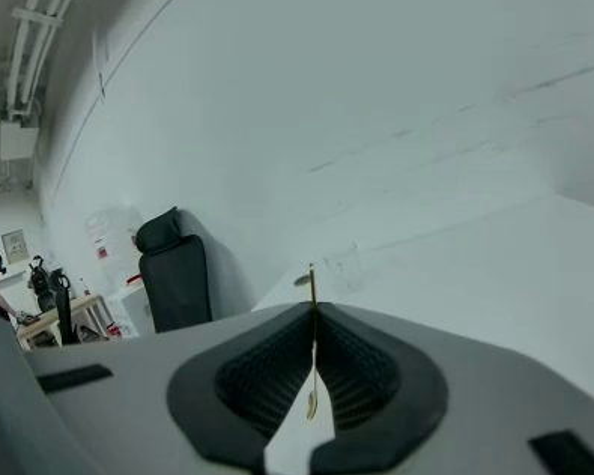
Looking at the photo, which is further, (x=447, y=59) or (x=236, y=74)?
(x=236, y=74)

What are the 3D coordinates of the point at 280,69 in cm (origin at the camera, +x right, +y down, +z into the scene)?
(-6.7, -54.8, 62.6)

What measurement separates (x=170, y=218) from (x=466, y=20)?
1.31 metres

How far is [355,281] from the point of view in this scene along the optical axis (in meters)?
0.52

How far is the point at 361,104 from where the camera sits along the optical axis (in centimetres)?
56.6

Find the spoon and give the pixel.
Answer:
(312, 280)

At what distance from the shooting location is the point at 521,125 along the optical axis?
1.294ft

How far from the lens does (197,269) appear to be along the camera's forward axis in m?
0.94

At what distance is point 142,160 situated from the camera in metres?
1.10

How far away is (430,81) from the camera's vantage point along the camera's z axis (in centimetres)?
46.1

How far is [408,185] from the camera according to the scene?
1.948 feet

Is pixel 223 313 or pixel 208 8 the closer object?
pixel 208 8

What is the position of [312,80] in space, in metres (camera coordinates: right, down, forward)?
(0.038, -0.484, 0.598)

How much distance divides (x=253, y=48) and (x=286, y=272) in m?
0.82

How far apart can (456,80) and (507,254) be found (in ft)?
1.55

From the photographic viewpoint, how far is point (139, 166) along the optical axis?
3.695ft

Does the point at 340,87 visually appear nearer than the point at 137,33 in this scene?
Yes

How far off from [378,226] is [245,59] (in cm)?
75.1
